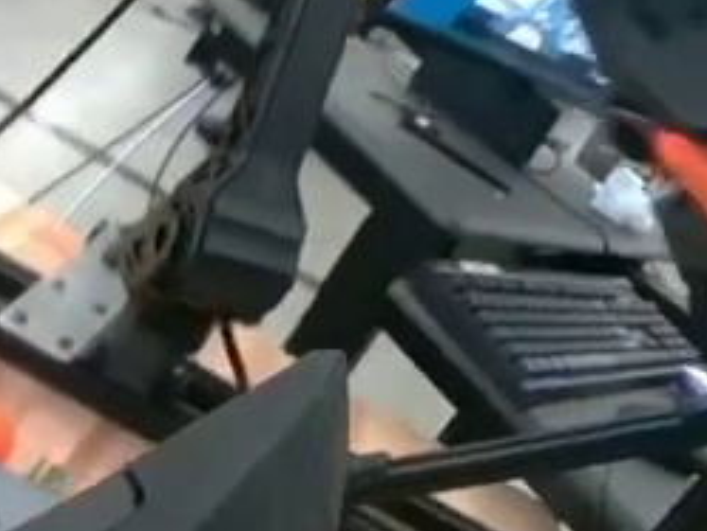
The estimated depth of the surface at (631, 83) from the camera is 19 cm.
The surface at (168, 339) sits 59 cm from the camera.
The camera's distance to the surface at (421, 97) is greater than its distance to the surface at (254, 92) by 53 cm.
Seen from the camera, of the surface at (603, 26) and the surface at (379, 489) the further one is the surface at (379, 489).
